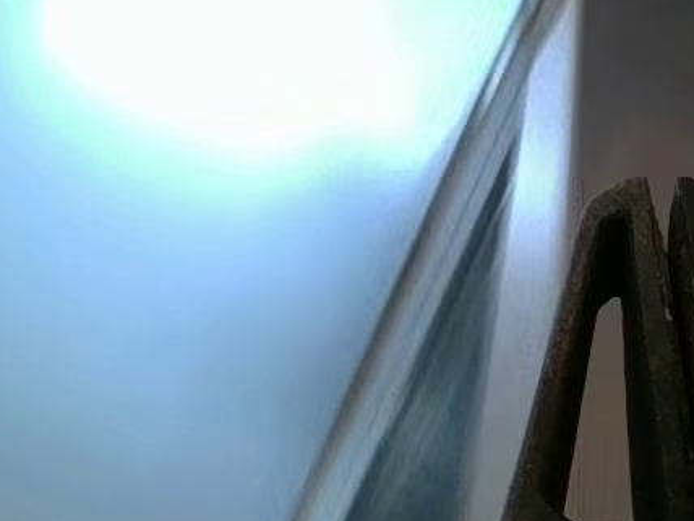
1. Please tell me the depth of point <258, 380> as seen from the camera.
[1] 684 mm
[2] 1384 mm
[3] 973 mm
1
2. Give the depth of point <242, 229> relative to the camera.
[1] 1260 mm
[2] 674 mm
2
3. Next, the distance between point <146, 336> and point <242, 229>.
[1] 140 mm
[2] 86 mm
2
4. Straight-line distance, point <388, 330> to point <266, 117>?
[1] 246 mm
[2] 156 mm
2
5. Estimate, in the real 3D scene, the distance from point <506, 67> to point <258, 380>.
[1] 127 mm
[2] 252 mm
2
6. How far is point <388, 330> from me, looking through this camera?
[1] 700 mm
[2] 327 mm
1
